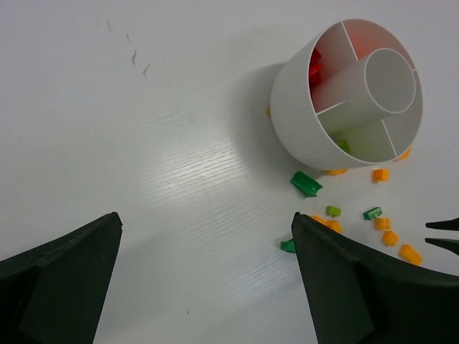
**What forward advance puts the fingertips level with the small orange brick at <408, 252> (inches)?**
About 4.2 in

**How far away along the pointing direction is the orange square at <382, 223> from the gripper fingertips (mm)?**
About 133 mm

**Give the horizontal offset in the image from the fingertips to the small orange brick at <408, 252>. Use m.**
0.271 m to the right

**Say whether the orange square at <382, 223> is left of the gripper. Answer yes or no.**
No

